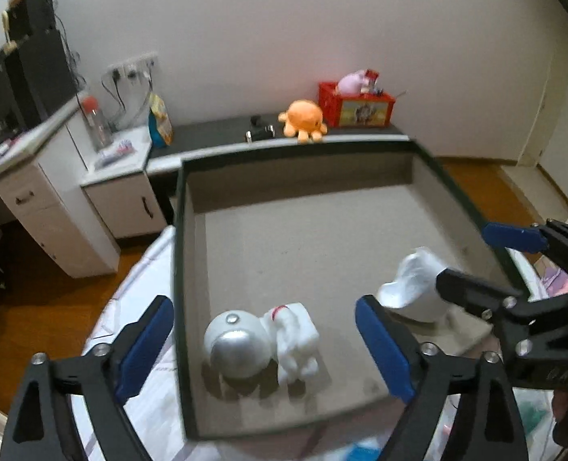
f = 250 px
Input: Distance of the spot at <145, 292> from the lens?
Output: approx. 190 mm
Input: What is the distance between the camera and the spot at <166, 115>?
Output: approx. 900 mm
Input: Check whether the distance from the camera to the spot at <336, 427> is below 89 mm. Answer yes or no.
Output: no
Input: Could you check which is nearer to the camera, the spot at <433, 316> or the spot at <320, 157>?
Output: the spot at <433, 316>
Input: What depth would a depth sensor at the camera report for the spot at <268, 147>?
Output: approx. 236 mm
Input: How far does the camera sit from the spot at <157, 228>?
Output: approx. 1017 mm
Input: Compute the norm of the vector from the spot at <433, 316> to the spot at <157, 228>.
Output: approx. 1102 mm
